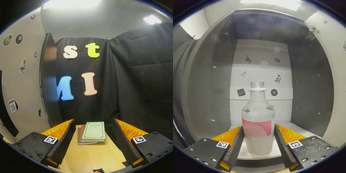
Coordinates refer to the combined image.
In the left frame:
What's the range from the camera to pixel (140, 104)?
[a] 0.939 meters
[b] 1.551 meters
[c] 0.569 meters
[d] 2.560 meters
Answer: c
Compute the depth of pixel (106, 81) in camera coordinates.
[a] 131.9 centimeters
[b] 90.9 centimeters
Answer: b
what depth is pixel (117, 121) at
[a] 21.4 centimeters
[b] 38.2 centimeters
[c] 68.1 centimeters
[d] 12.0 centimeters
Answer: d
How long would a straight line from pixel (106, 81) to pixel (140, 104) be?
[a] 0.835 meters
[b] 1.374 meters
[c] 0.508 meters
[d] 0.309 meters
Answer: c
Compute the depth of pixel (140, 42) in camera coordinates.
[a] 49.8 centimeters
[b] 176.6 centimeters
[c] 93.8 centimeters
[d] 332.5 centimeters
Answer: a
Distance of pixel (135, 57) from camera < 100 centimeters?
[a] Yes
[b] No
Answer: a
